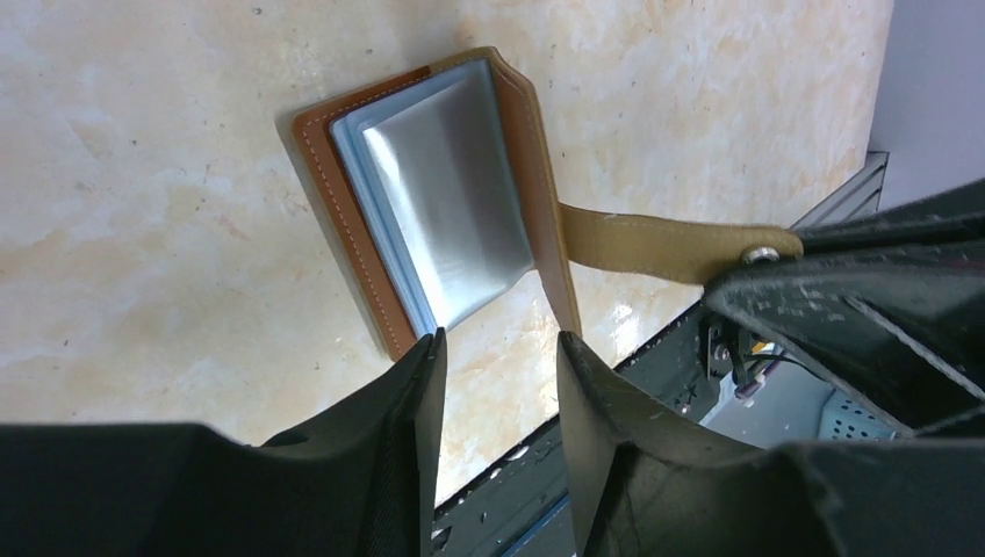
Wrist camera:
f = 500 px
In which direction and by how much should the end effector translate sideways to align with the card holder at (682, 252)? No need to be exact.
Right by 2 inches

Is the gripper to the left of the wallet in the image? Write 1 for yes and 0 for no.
0

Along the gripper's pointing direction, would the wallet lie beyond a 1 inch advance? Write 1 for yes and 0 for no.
1

